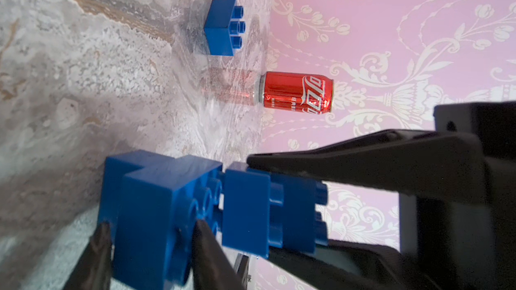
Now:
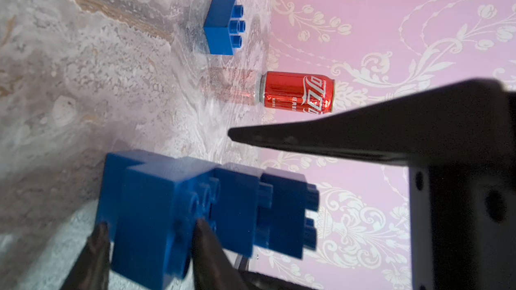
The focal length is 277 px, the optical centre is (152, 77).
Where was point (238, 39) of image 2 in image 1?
[238, 40]
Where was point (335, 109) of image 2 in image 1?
[334, 108]
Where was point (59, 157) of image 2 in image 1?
[62, 160]
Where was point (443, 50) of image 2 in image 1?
[441, 50]
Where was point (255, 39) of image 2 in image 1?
[255, 39]
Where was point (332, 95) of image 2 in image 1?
[331, 95]
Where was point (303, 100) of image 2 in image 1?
[303, 100]
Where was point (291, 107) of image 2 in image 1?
[290, 107]
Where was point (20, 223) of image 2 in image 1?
[23, 226]
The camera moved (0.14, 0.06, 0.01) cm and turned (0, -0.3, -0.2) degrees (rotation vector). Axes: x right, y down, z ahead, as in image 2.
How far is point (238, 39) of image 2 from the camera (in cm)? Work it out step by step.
Same point in image 1: (238, 40)
Lens distortion: small
With the camera's turn undone = (238, 40) rotated by (0, 0.3, 0.2) degrees = (240, 40)
Shift in x = 240 - 238 = 2 px, too small to triangulate
Depth by eye ~ 22.2 cm
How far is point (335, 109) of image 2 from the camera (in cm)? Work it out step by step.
Same point in image 1: (334, 108)
Lens distortion: small
With the camera's turn undone = (334, 108) rotated by (0, 0.3, 0.2) degrees = (336, 109)
Shift in x = 336 - 335 = 1 px, too small to triangulate
Depth by eye ~ 60.1 cm
